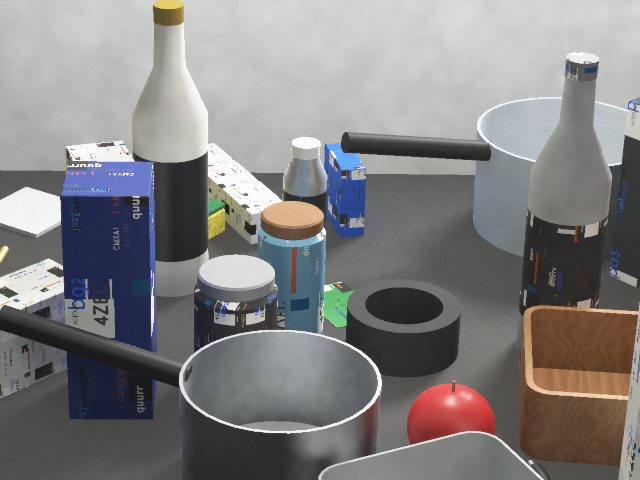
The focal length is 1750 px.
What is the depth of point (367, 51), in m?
2.264
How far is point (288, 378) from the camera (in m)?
1.561
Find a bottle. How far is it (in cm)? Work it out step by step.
Location: (174, 155)
Edges: (132, 148), (207, 148)
Apparent span = 207 − 132 = 75 px
True span ≈ 7.5 cm
Distance from the camera = focal length × true span ÷ apparent span = 1750 × 7.5 ÷ 75 = 175.0 cm
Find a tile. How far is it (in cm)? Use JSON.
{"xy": [30, 212], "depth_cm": 196.0}
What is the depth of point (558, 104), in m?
2.016
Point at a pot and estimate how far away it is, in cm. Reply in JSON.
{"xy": [247, 396], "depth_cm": 156.2}
